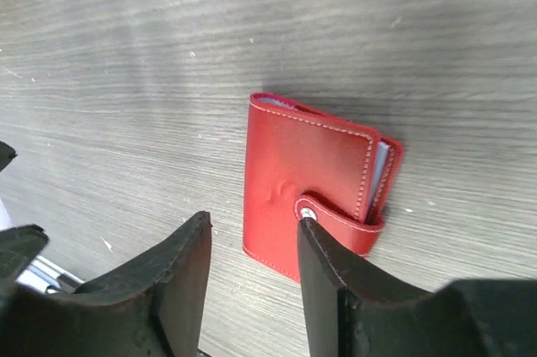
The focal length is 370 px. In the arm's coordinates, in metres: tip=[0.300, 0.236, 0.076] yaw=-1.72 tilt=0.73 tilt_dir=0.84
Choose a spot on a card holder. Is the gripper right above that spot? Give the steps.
Card holder: pixel (322, 159)
Where the gripper would land: (309, 179)
Error right in the picture: about 0.006 m
Error up in the picture: about 0.013 m
Picture right, in the arm's axes = (cos(yaw), sin(yaw)) = (cos(-1.72), sin(-1.72)) = (-0.149, -0.989)
Picture up, in the arm's axes = (-sin(yaw), cos(yaw)) = (0.989, -0.149)
Move = error right * picture right + error up * picture up = 0.006 * (-0.149, -0.989) + 0.013 * (0.989, -0.149) = (0.012, -0.008) m
Target = tip + move = (0.300, 0.236) + (0.012, -0.008) = (0.312, 0.228) m
Distance to move = sqrt(0.012^2 + (-0.008)^2) = 0.014 m
Lined up (within 0.02 m)? 0.014 < 0.02, so yes
